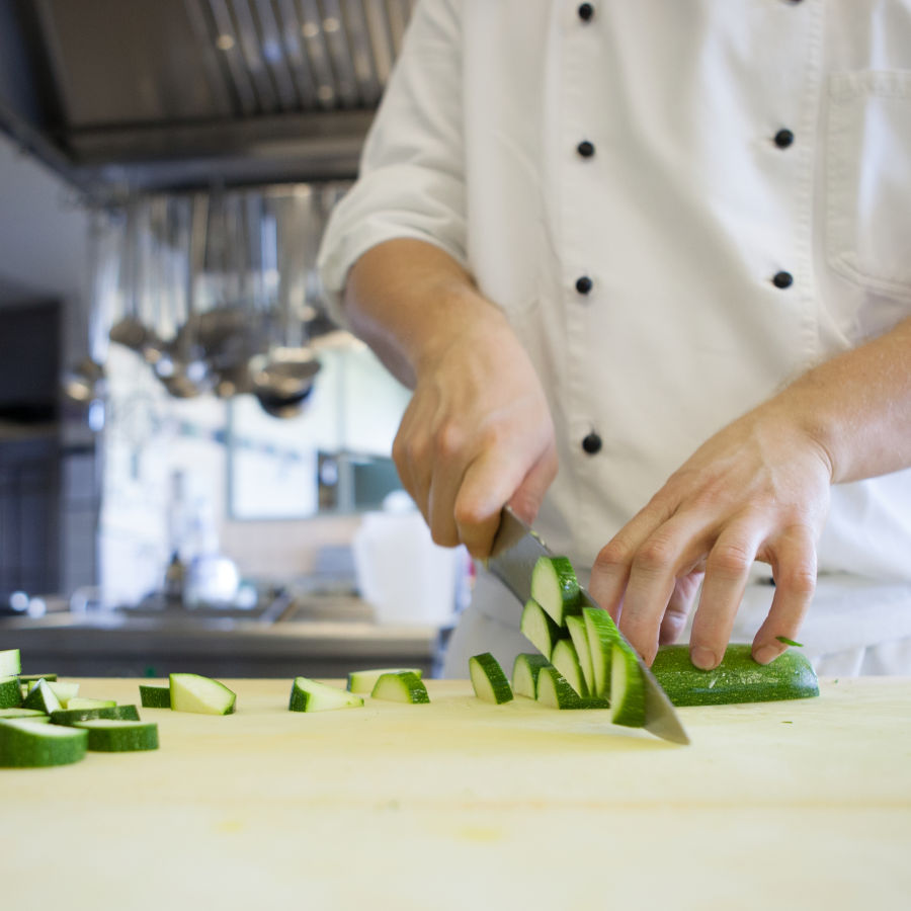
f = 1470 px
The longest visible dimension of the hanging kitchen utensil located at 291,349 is 434 mm.
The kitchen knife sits 965 mm from the camera.
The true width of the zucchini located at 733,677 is 36 mm.
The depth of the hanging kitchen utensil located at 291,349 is 2854 mm.
